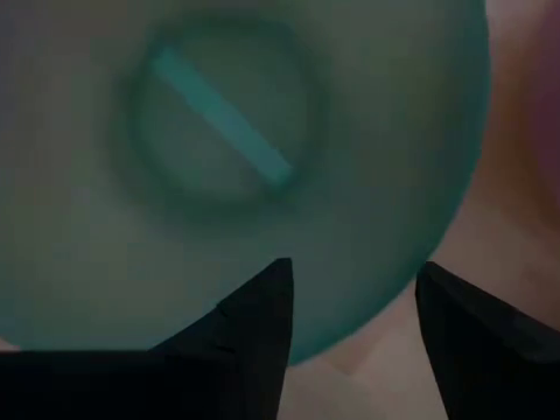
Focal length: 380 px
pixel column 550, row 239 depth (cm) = 16.0
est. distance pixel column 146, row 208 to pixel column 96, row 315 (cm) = 5.5
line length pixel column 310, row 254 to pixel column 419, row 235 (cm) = 4.9
